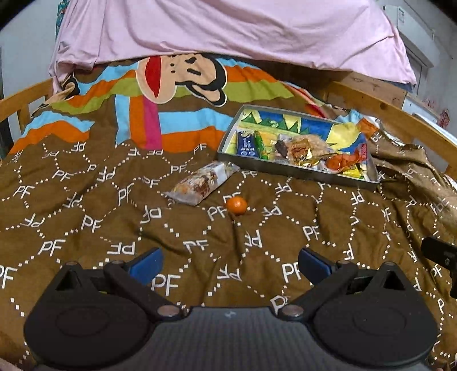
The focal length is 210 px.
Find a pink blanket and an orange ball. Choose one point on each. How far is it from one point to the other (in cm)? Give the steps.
Pink blanket: pixel (348, 35), depth ≈ 55.0 cm
Orange ball: pixel (237, 204), depth ≈ 31.9 cm
Difference across the image ≈ 79.2 cm
Depth difference = 55.0 − 31.9 = 23.1 cm
Straight-line distance = √(difference across the image² + depth difference²) = √(79.2² + 23.1²) = 82.5 cm
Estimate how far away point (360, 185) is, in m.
0.381
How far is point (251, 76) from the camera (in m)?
0.618
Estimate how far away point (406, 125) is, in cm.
43.5
